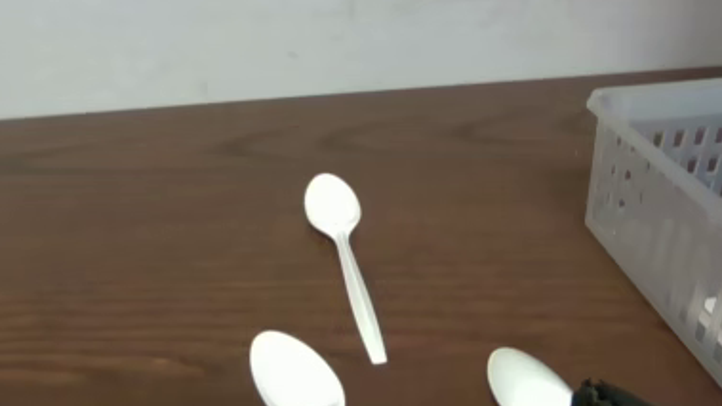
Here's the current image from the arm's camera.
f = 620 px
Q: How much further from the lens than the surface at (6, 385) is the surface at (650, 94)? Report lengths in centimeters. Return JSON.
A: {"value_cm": 8.6}
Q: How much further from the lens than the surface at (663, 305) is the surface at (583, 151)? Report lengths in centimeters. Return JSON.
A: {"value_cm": 16.2}
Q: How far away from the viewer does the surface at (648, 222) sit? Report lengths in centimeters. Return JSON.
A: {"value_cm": 35.2}
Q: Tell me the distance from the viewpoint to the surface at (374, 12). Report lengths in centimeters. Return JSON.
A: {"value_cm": 56.2}
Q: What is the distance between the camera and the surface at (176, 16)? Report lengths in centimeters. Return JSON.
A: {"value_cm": 53.7}
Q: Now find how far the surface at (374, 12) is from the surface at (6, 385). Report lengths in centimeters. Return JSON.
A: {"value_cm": 42.2}
